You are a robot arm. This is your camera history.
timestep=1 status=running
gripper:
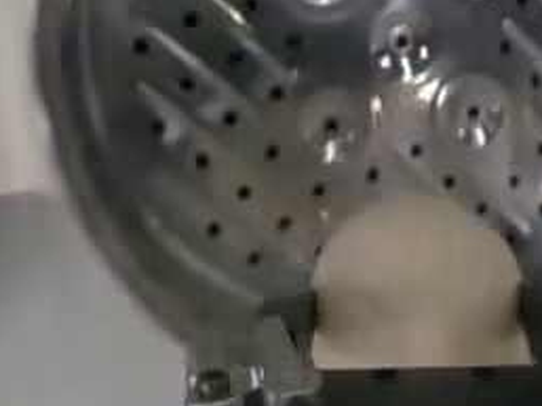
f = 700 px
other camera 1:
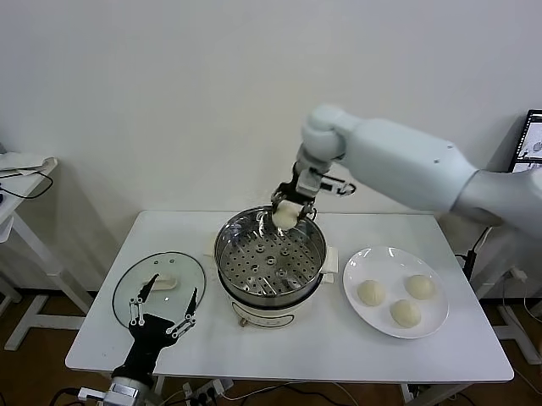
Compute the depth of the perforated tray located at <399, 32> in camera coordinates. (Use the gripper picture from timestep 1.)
31.9 centimeters

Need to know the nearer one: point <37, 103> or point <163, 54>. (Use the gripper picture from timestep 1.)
point <37, 103>

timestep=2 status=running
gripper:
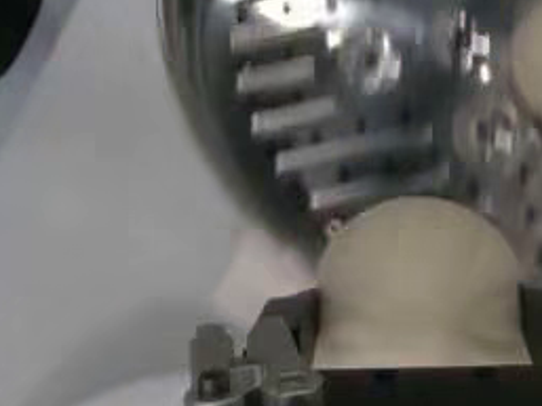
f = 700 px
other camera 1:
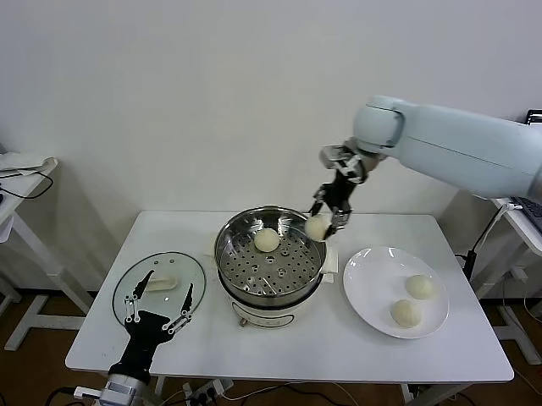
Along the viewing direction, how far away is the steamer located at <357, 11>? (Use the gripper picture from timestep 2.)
37.2 centimeters

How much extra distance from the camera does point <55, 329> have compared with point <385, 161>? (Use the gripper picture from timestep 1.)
16.8 centimeters

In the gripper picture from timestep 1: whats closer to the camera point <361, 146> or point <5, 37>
point <5, 37>

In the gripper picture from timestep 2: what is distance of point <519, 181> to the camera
35.7 centimeters

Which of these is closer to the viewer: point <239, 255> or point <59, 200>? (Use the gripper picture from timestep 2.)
point <239, 255>

